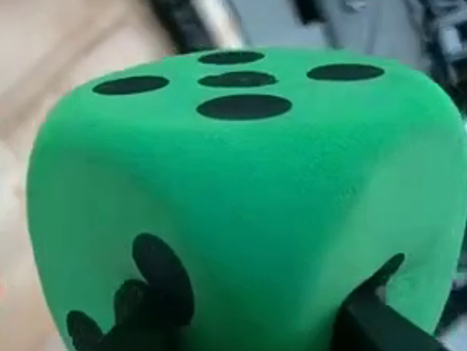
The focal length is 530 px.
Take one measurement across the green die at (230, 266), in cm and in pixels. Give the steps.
Actual span ≈ 9.4 cm
Edges: (38, 266), (454, 266)
Span in pixels = 454 - 38 = 416 px
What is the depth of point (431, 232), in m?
0.108
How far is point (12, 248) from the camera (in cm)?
36.8
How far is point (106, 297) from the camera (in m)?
0.105
